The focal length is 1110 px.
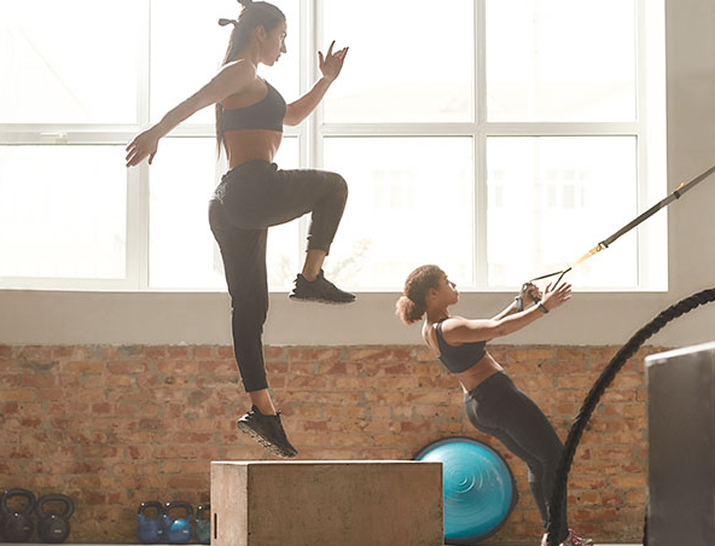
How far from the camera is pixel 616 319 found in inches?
264

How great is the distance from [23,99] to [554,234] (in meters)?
3.53

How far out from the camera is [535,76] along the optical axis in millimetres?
7196

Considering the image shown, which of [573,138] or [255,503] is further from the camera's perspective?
[573,138]

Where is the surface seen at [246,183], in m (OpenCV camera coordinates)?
(-0.39, -0.31, 3.87)

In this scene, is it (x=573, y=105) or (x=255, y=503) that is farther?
(x=573, y=105)

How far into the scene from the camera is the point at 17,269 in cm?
701

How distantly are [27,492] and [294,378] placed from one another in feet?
5.56

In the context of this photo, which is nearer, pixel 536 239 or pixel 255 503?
pixel 255 503

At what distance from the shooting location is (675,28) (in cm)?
687

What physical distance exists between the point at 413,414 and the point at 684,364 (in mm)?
4951

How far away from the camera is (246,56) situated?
4.02 metres

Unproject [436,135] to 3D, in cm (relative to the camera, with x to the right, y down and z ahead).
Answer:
(50, -87, 709)

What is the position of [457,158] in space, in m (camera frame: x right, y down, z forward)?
(0.64, -0.73, 7.11)

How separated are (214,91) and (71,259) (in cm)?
348

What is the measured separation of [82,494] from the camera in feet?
21.6

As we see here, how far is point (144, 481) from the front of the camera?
661 centimetres

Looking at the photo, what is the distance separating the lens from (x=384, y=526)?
13.6 feet

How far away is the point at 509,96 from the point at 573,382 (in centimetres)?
189

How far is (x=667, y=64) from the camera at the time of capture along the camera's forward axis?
685 cm

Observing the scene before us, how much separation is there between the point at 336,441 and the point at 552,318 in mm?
1503
